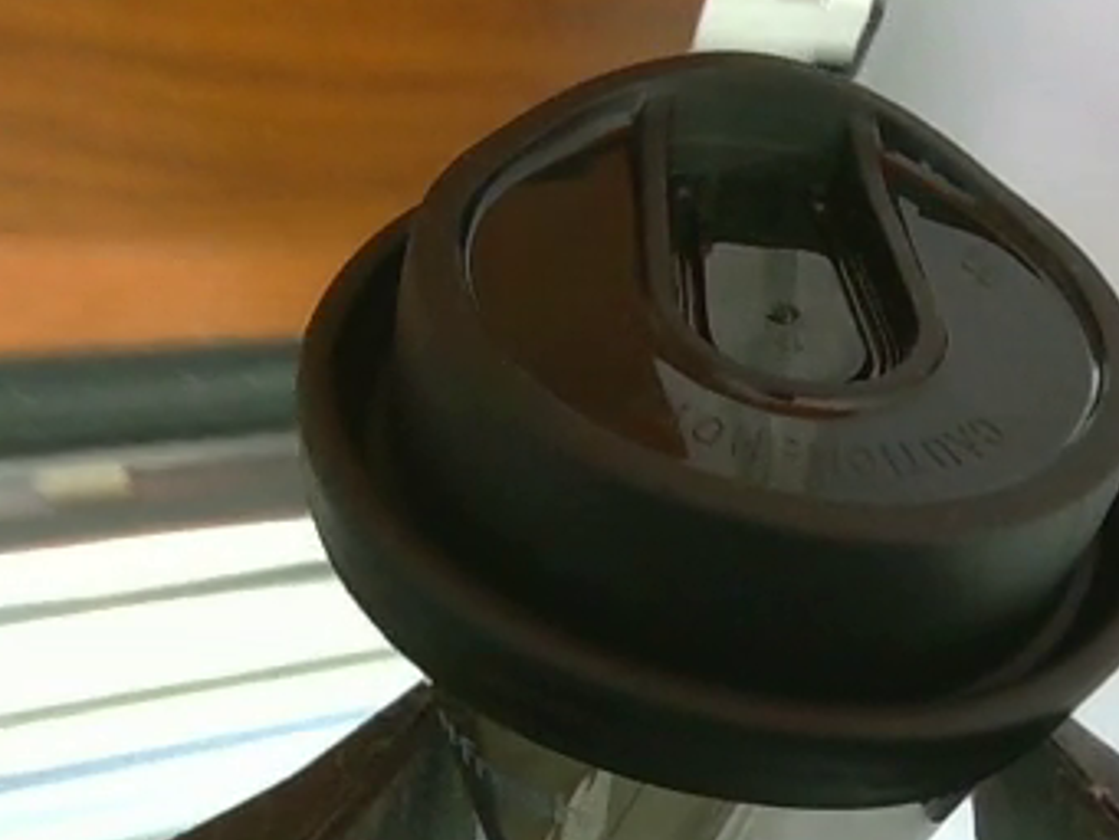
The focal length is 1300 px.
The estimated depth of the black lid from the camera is 10.4 centimeters.
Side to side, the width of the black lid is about 7.2 centimeters.
